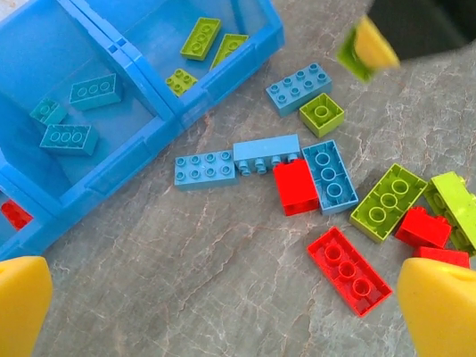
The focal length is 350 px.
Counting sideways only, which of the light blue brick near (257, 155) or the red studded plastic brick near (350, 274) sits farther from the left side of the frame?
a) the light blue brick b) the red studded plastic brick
b)

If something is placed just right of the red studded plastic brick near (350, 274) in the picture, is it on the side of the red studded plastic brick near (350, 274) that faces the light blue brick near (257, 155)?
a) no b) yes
a)

